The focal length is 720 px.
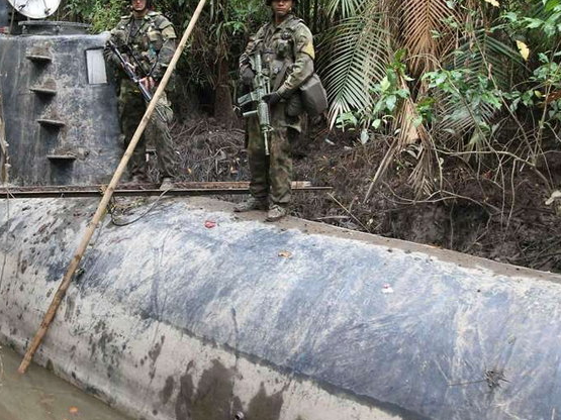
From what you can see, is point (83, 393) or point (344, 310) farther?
point (83, 393)

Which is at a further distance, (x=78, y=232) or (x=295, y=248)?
(x=78, y=232)

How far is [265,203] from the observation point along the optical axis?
6.31 meters

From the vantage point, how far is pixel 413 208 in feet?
26.0

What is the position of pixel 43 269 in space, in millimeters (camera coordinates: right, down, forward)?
(-2135, 534, 6371)

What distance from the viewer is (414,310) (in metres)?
4.31

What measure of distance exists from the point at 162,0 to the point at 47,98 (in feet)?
12.6

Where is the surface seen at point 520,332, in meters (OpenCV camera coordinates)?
(1.28, 0.66, 3.93)

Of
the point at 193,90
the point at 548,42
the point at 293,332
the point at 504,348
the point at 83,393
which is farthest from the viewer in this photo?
the point at 193,90

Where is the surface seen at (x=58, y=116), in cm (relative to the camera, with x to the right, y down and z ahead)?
(-234, -99, 743)

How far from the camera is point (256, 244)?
5490 mm

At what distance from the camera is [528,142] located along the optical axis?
7.31 m

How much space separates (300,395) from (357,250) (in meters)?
1.20

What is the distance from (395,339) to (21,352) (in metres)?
3.68

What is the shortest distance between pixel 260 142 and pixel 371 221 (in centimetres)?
252

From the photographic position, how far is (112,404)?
542 centimetres

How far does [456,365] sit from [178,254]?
2538mm

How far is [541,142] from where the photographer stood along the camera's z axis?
299 inches

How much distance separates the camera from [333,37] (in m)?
9.40

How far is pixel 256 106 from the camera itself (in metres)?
5.88

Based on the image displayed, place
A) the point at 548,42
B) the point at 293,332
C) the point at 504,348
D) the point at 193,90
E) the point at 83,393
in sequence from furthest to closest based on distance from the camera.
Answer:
the point at 193,90 → the point at 548,42 → the point at 83,393 → the point at 293,332 → the point at 504,348

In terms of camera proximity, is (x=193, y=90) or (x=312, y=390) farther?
(x=193, y=90)

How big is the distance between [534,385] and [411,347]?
0.69 metres
